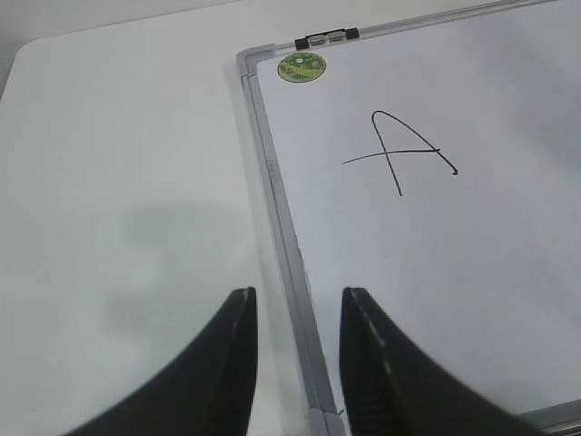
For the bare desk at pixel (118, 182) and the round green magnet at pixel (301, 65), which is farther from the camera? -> The round green magnet, by depth.
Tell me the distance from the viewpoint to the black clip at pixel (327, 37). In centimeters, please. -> I'd estimate 54.3 cm.
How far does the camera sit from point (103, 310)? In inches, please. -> About 13.7 in from the camera.
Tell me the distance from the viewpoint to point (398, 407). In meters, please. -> I'd say 0.068 m.
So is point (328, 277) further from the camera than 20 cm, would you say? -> Yes
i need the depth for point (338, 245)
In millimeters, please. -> Point (338, 245) sits about 370 mm away.
